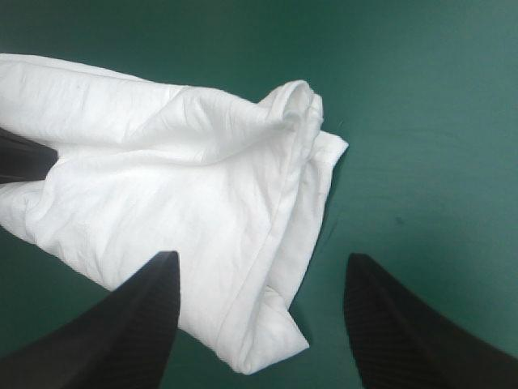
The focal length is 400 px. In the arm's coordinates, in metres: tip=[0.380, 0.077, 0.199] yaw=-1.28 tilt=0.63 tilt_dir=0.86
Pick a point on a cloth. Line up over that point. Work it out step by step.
Cloth: pixel (213, 176)
Spot straight below the gripper: (335, 262)
Error right in the picture ≈ -0.079 m
Error up in the picture ≈ 0.053 m
Picture right, in the arm's axes = (cos(yaw), sin(yaw)) = (cos(-1.28), sin(-1.28)) = (0.287, -0.958)
Picture up, in the arm's axes = (-sin(yaw), cos(yaw)) = (0.958, 0.287)
Move = error right · picture right + error up · picture up = -0.079 · (0.287, -0.958) + 0.053 · (0.958, 0.287) = (0.028, 0.091) m
Goal = tip + move = (0.380, 0.077) + (0.028, 0.091) = (0.408, 0.168) m
Length of the move = √(0.028² + 0.091²) = 0.095 m
Lined up already (within 0.02 m)? 0.095 ≥ 0.02, so no
